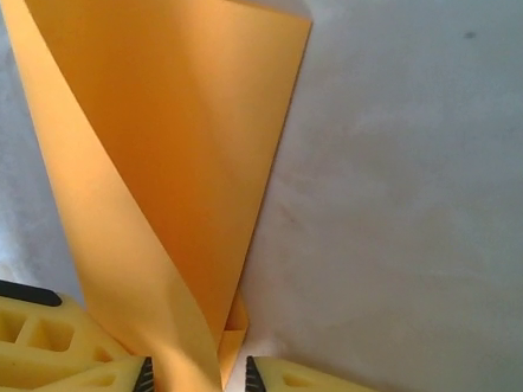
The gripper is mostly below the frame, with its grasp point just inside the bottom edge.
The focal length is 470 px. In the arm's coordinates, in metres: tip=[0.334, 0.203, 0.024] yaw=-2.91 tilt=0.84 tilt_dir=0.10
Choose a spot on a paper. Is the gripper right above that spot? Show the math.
Paper: pixel (174, 127)
Where the gripper would land: (208, 374)
Error right in the picture ≈ -0.011 m
Error up in the picture ≈ 0.049 m
Picture right, in the arm's axes = (cos(yaw), sin(yaw)) = (cos(-2.91), sin(-2.91)) = (-0.973, -0.230)
Picture up, in the arm's axes = (-sin(yaw), cos(yaw)) = (0.230, -0.973)
Move = error right · picture right + error up · picture up = -0.011 · (-0.973, -0.230) + 0.049 · (0.230, -0.973) = (0.022, -0.045) m
Goal = tip + move = (0.334, 0.203) + (0.022, -0.045) = (0.356, 0.158) m
Length of the move = √(0.022² + (-0.045)²) = 0.050 m
Lined up (within 0.02 m)? 0.050 ≥ 0.02, so no
